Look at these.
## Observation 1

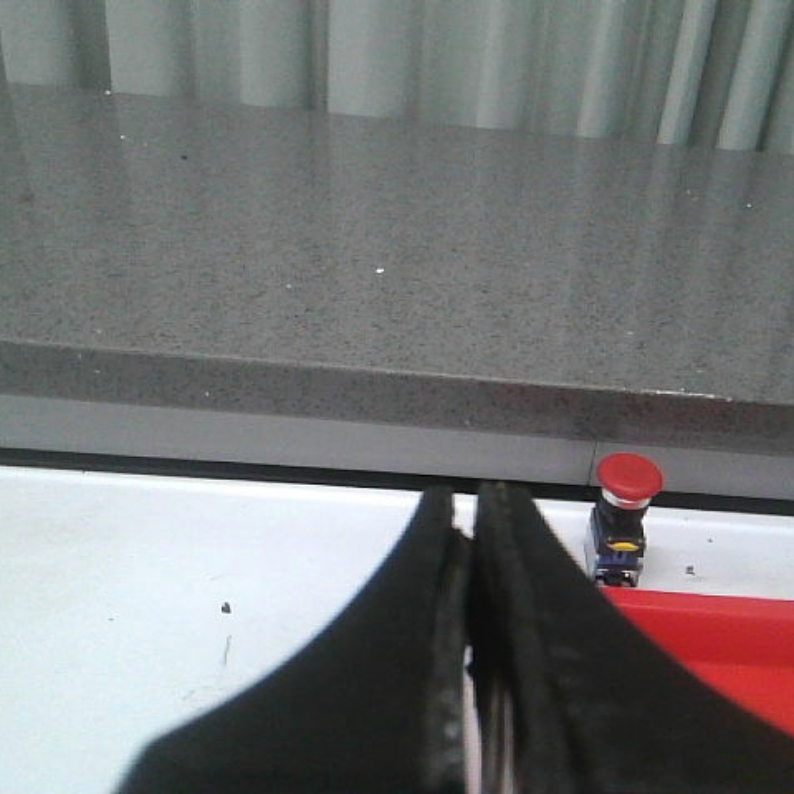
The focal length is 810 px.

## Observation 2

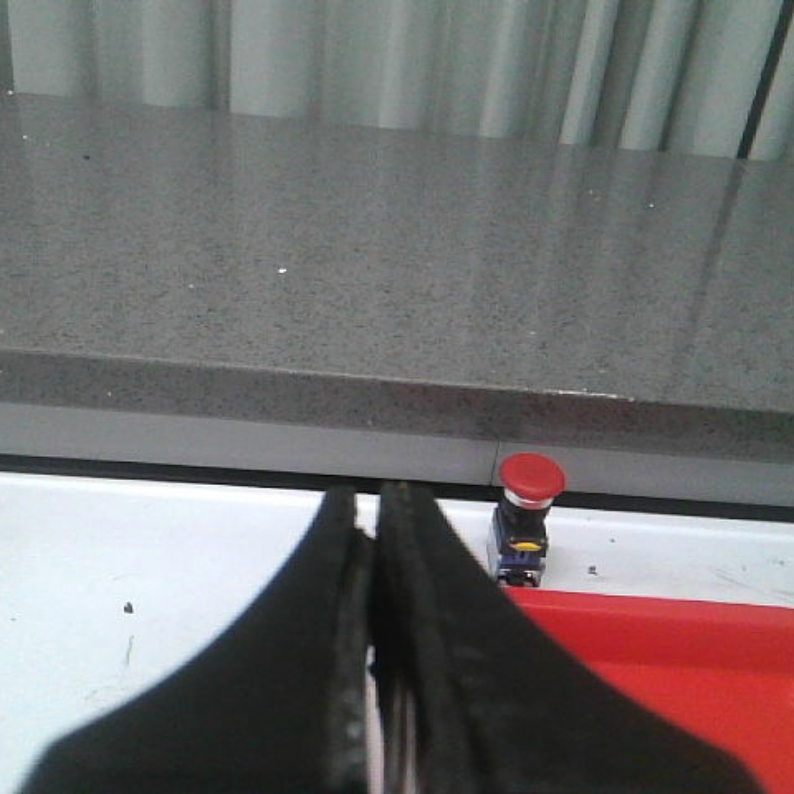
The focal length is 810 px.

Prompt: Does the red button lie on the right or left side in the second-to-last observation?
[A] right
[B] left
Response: [A] right

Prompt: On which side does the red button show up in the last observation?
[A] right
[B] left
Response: [A] right

